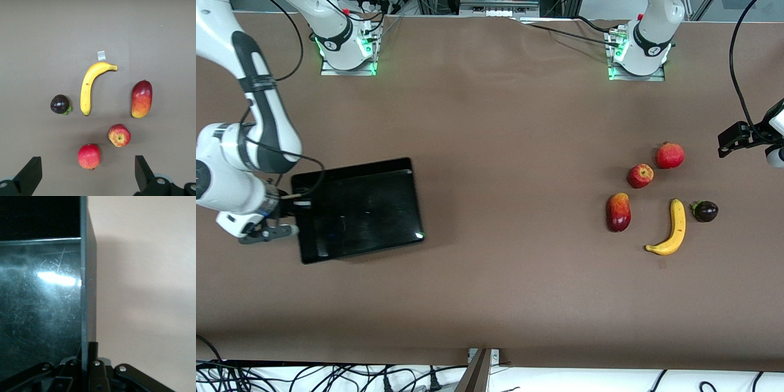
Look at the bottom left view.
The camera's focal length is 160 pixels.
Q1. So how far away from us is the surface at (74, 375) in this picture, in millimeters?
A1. 102 mm

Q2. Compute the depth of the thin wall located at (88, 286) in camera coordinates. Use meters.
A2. 0.113 m

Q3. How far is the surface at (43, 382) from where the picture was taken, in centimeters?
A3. 10.3 cm

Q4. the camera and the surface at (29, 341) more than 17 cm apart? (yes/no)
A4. yes

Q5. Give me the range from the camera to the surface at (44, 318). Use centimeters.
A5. 21.9 cm

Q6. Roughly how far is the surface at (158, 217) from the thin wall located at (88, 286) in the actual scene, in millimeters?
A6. 169 mm

